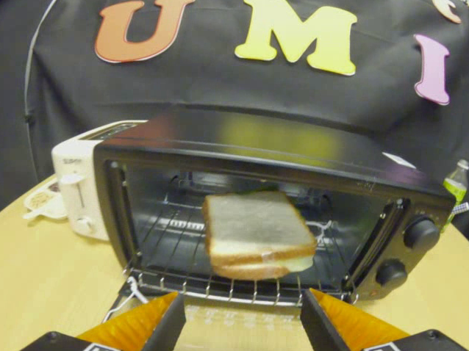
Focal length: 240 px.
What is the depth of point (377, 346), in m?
0.067
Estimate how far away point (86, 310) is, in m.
0.198
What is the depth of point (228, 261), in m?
0.193
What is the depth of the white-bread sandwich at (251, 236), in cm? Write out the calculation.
Physical span ≈ 9.6 cm
Edges: (206, 240), (309, 231)
Span in pixels = √((309 - 206)² + (240 - 231)²) = 103 px
Depth = focal length × physical span / span in pixels = 240 × 9.6 / 103 = 22.4 cm
